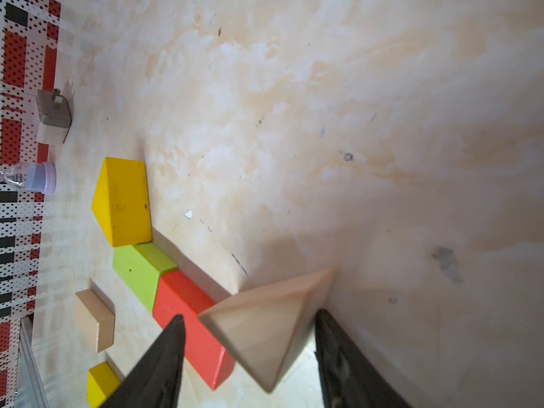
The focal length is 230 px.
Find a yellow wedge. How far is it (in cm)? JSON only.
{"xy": [124, 201], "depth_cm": 16.0}
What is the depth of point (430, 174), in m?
0.075
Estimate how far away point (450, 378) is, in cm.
7.3
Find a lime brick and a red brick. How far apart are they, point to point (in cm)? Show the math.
Lime brick: pixel (139, 271), depth ~ 15.5 cm
Red brick: pixel (185, 300), depth ~ 12.9 cm
Difference across the image ~ 3.9 cm
Depth difference = 15.5 - 12.9 = 2.6 cm
Total distance = sqrt(difference across the image**2 + depth difference**2) = sqrt(3.9**2 + 2.6**2) = 4.7 cm
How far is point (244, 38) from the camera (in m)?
0.120
